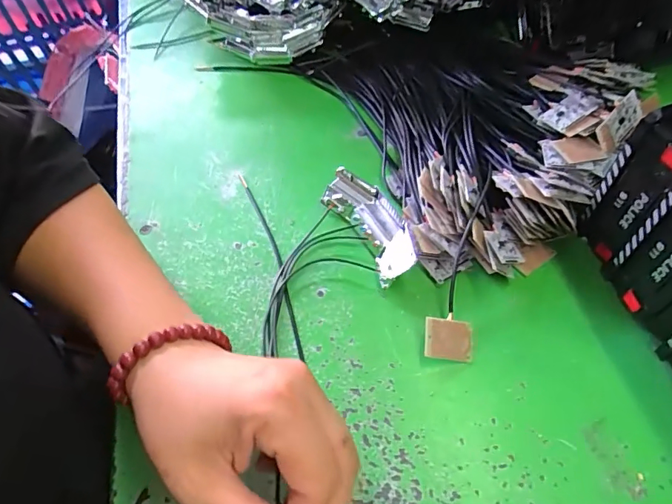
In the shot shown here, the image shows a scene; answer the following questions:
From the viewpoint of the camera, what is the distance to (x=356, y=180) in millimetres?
352

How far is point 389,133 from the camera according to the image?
16.11 inches

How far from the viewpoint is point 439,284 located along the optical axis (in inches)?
12.79

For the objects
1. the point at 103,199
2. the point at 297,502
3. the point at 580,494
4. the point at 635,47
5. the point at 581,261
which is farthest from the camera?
the point at 635,47

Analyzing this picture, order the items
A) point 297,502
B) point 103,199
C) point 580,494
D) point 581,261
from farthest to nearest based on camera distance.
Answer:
1. point 581,261
2. point 103,199
3. point 580,494
4. point 297,502

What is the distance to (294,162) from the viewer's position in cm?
40.6

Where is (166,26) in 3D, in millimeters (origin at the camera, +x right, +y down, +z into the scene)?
(-198, -263, 535)

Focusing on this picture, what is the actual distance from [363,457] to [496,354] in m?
0.107

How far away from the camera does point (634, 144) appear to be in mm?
262

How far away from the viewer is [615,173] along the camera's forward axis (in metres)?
0.279

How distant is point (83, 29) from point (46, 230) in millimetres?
646

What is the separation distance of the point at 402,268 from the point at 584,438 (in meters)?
0.145

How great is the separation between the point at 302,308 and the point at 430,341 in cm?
8.9

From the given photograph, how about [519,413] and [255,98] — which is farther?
[255,98]

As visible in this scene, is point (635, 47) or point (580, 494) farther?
point (635, 47)

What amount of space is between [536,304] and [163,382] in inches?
9.51

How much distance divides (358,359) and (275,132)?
0.240 m

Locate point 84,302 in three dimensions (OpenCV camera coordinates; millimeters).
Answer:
(-135, 27, 246)

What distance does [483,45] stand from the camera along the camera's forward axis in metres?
0.427

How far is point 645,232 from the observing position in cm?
26.5

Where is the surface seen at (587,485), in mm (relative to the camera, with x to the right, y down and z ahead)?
(139, 129, 253)

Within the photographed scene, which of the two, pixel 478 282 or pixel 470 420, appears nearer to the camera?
pixel 470 420

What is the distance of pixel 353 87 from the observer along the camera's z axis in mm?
448
